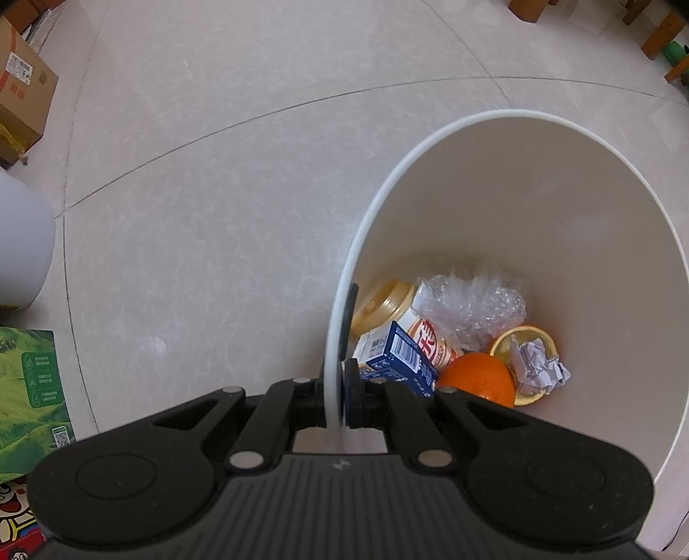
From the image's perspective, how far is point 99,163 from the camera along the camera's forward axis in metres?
0.39

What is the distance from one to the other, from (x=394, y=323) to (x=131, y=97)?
1.958 feet

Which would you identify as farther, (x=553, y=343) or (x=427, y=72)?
(x=427, y=72)

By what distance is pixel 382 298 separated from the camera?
0.28 m

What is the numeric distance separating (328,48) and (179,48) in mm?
299

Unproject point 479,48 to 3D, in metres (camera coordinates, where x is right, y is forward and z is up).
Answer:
(0.268, 0.442, 0.477)

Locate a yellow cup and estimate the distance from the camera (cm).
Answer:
(523, 340), 25.0 cm

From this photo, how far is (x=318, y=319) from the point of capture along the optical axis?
37.0 centimetres

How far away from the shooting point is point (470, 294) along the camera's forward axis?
0.859 ft

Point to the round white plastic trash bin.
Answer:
(560,206)

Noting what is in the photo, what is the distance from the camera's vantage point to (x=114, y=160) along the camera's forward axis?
1.297 ft

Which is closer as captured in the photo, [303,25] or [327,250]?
[327,250]

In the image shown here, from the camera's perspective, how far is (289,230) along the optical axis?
0.38 metres

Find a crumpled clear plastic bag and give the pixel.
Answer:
(469, 308)

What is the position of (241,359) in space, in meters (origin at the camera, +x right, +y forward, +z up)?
(-0.119, 0.365, -0.080)

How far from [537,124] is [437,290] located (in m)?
0.17

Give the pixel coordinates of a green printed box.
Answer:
(30, 387)

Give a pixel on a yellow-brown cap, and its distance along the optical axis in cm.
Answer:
(381,301), 28.2 cm

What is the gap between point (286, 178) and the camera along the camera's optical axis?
393mm

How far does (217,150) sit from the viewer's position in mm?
397

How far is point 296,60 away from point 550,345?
1.739 ft

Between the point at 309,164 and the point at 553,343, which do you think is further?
the point at 309,164

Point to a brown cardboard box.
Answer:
(21, 99)
